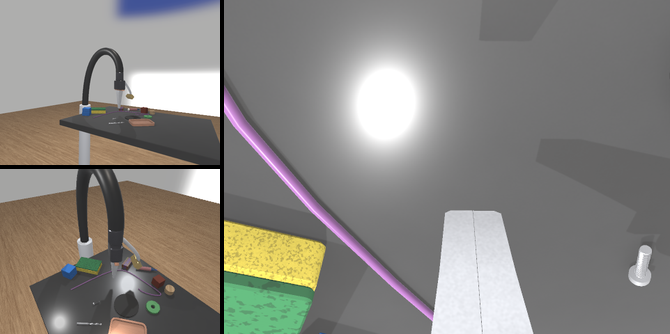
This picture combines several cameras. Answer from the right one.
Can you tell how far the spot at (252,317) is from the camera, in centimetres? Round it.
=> Estimated at 16 cm.
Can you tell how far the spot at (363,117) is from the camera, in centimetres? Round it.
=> Estimated at 13 cm.
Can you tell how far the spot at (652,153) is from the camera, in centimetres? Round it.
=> Estimated at 14 cm.
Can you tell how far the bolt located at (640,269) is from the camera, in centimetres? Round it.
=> Estimated at 18 cm.
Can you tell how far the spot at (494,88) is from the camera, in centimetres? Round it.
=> Estimated at 12 cm.
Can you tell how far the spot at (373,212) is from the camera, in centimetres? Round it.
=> Estimated at 16 cm.
